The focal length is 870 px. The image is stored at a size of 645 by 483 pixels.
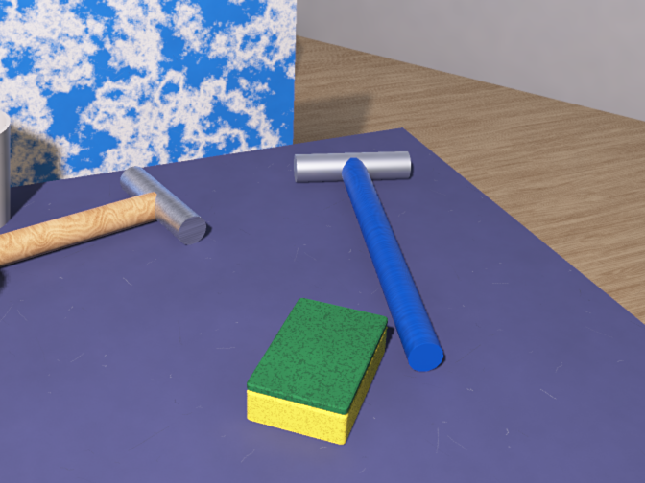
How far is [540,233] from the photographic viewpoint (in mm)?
2135

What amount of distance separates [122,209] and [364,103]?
2116mm

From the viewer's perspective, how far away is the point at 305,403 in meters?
0.53

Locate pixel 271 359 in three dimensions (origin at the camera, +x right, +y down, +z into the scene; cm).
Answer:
(-3.3, 7.6, 56.2)

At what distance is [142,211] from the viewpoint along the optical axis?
74.5 centimetres

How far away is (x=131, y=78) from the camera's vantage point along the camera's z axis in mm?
1159

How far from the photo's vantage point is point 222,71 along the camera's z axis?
3.964ft

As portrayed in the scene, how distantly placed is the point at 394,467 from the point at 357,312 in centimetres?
12.0

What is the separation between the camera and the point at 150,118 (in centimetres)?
119.9

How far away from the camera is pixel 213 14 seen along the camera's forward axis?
1.16 meters

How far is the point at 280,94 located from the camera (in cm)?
126.4

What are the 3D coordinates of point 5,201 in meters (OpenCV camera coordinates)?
(-0.270, -0.034, 0.741)

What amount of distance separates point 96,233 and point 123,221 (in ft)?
0.08

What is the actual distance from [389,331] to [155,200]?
24.3cm
